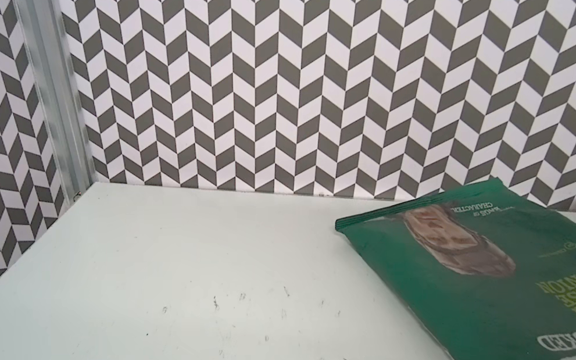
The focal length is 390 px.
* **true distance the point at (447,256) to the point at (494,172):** 18.7 centimetres
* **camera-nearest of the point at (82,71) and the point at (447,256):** The point at (447,256)
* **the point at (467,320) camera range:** 28.8 centimetres
